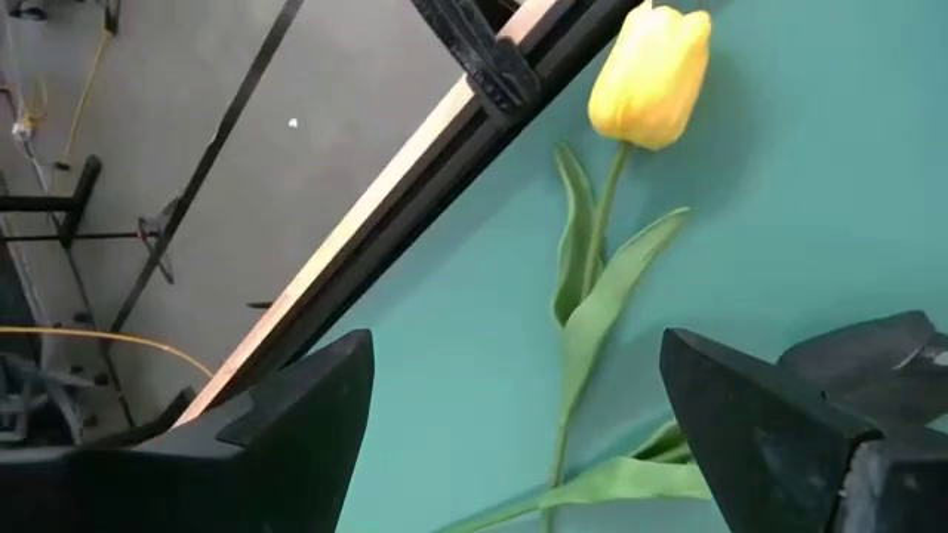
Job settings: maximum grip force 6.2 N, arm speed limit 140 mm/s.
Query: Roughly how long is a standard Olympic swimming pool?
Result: 50 metres
Query: Right or left: which way to slide the gripper toward the point @ (649,77)? Use a full sentence.
Result: Relative to my fingers, the point @ (649,77) is on my right.
Query: As seen by the hand camera, should the hand move up or down to line up on the point @ (649,77)? Use a full sentence.
Result: In the gripper's camera frame, the direction toward the point @ (649,77) is up.
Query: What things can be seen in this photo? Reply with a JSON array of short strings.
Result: ["yellow tulip", "green leaves and stems", "teal surface", "black gripper fingers", "black frame bar with a pale strip", "black strap", "yellow cable", "grey floor"]
Query: In gripper-forward terms, how far away is the point @ (649,77) from the tips? Use a full sentence.
Result: The approach depth from the fingertips to the point @ (649,77) is about 7.1 cm.
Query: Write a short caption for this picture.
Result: Gripper above a yellow tulip
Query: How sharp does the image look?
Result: The image is a little soft, with fine detail slightly smeared.
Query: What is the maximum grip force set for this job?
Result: The maximum grip force is set to 6.2 N.
